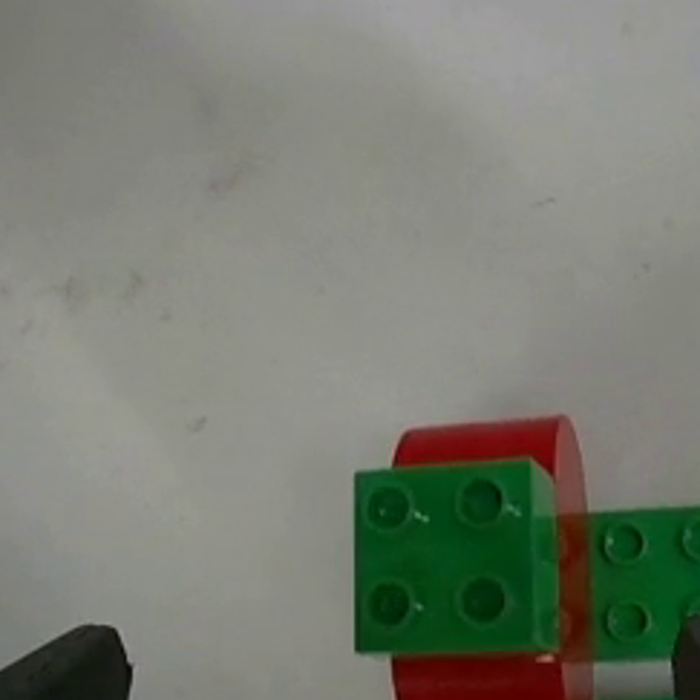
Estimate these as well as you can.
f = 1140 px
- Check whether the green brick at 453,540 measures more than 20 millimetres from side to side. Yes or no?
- yes
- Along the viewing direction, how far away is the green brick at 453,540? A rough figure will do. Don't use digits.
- one hundred eighty-seven millimetres
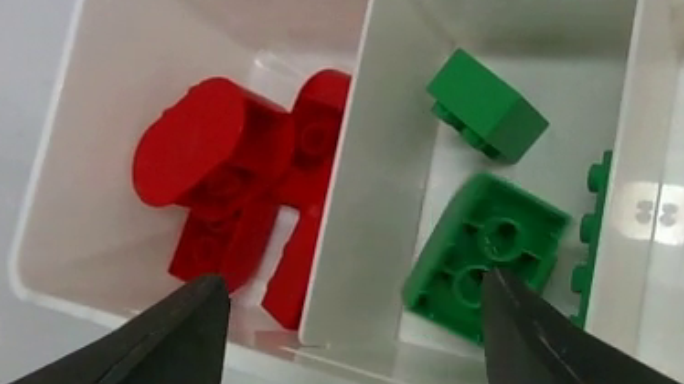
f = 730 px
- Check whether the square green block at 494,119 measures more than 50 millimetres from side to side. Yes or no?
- no
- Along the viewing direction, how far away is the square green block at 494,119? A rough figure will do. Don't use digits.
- two hundred thirty-nine millimetres
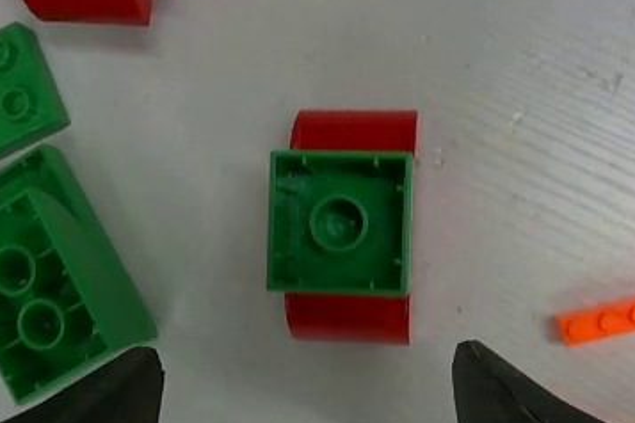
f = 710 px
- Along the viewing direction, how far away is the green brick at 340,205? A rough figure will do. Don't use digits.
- one hundred fifty-eight millimetres
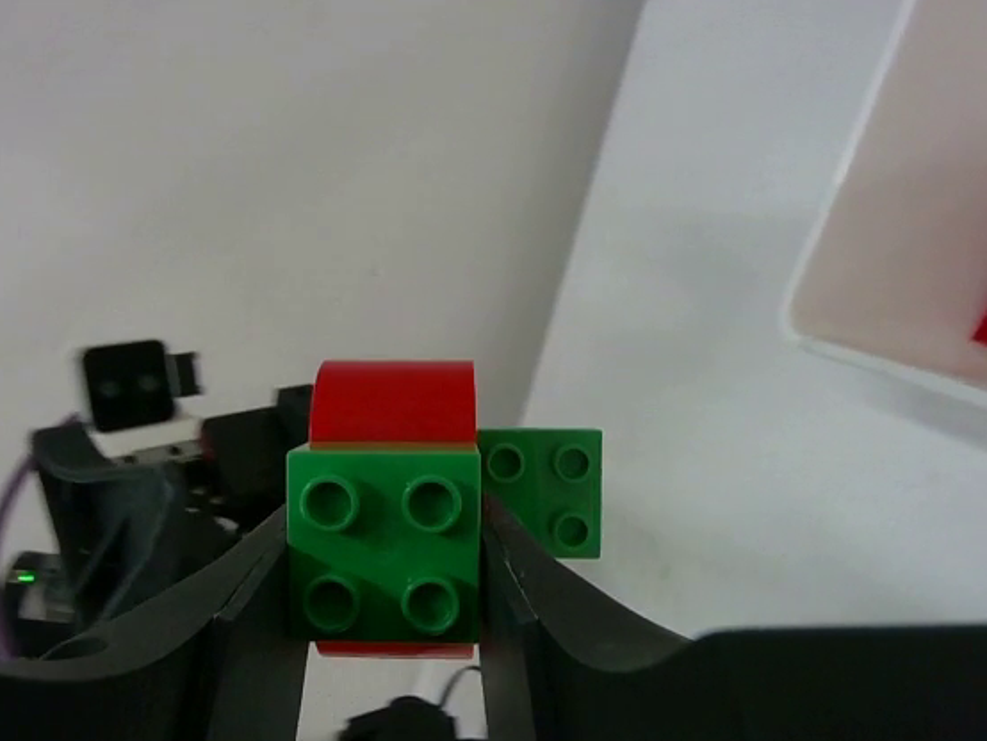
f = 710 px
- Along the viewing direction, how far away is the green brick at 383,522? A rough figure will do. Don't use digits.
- one hundred sixteen millimetres
